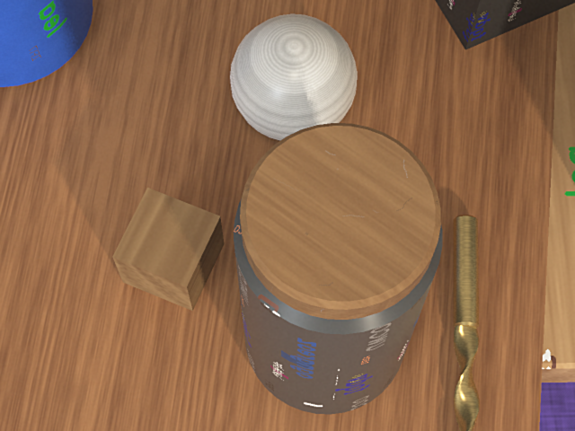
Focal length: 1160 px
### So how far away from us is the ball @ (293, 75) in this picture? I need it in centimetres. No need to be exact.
49

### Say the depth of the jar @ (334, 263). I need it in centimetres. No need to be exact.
36

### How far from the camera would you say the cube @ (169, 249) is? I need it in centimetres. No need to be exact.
48

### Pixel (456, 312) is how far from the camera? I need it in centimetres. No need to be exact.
50

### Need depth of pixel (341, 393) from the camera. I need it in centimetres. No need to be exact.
45

